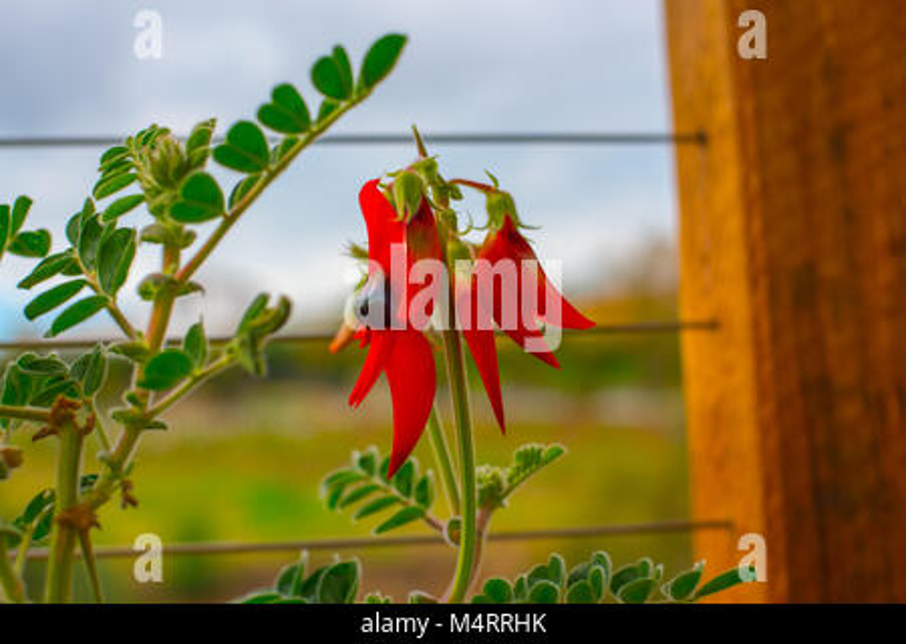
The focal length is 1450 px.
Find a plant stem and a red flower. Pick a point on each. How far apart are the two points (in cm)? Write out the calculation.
Plant stem: pixel (464, 465), depth ≈ 39.7 cm
Red flower: pixel (397, 327), depth ≈ 41.5 cm
Difference in the image plane ≈ 4.2 cm
Depth difference = 41.5 - 39.7 = 1.8 cm
Distance = √(difference in the image plane² + depth difference²) = √(4.2² + 1.8²) = 4.6 cm
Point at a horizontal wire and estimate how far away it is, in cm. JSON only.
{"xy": [403, 540], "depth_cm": 72.3}
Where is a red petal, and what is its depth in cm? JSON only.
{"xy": [409, 393], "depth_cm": 42.0}
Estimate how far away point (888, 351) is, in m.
0.682
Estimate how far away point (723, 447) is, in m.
0.742
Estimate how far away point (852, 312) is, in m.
0.692
